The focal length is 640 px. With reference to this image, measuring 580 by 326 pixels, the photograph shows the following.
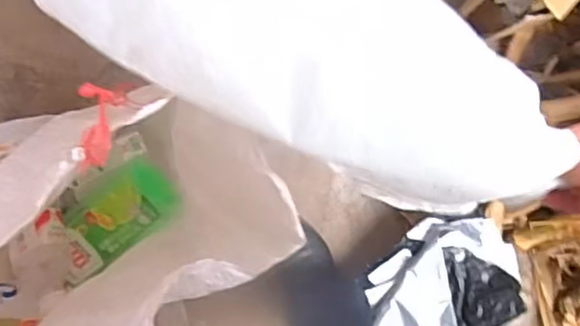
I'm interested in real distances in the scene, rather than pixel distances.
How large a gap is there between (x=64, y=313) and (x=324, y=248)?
0.479 metres

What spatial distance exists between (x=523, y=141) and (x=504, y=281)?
0.520 m

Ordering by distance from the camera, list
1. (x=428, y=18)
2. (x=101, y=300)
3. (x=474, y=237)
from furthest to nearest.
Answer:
(x=474, y=237) → (x=101, y=300) → (x=428, y=18)

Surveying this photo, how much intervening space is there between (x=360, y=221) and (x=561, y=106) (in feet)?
1.142

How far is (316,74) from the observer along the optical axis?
0.460 meters

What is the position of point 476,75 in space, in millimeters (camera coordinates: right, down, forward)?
(134, -63, 455)

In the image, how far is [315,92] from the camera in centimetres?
46.3

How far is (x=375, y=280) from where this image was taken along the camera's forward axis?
990 millimetres

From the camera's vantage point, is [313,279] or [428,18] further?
[313,279]

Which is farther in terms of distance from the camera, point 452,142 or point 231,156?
point 231,156

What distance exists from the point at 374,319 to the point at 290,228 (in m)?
0.433

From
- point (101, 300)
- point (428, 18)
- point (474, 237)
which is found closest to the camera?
point (428, 18)

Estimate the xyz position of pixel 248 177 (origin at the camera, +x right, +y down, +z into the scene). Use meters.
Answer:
(-0.039, 0.012, 0.617)

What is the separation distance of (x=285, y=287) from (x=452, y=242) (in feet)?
0.865

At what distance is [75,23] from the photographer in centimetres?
47.6

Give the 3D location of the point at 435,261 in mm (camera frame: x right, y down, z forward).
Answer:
(213, 140, 955)

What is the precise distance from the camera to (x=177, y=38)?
0.464 m

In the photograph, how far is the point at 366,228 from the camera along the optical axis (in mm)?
1004

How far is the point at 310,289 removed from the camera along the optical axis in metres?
1.008

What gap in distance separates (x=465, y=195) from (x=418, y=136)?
0.055 metres

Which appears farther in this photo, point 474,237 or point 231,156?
point 474,237

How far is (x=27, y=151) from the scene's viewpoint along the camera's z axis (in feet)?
2.054

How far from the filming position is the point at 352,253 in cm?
100.6
